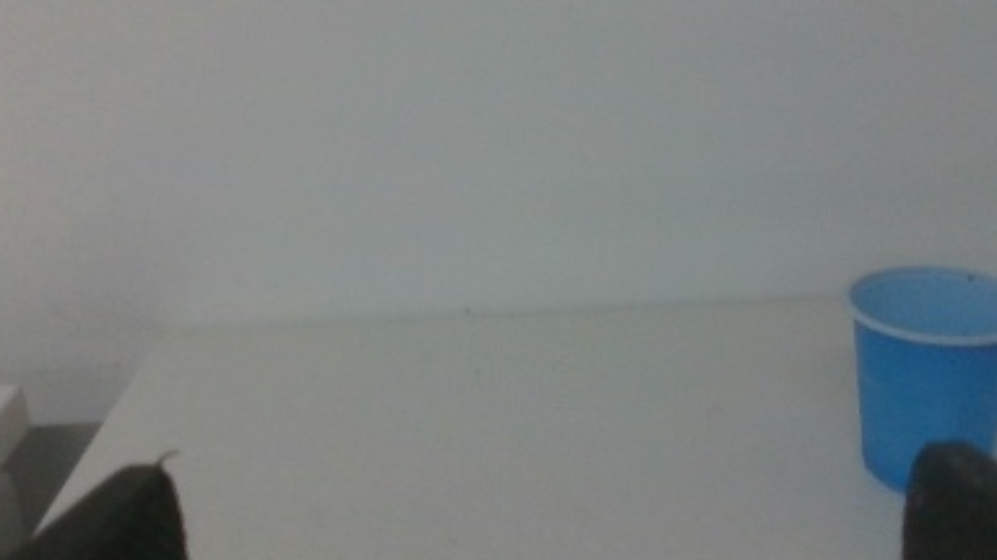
> Advance the TCP 40 cm along its approach direction: would it remain short of the cup?
Options: Yes | No
No
> How far left/right must the TCP travel to sit in line with the cup?
Options: right by 15.2 cm | left by 15.2 cm
right by 15.2 cm
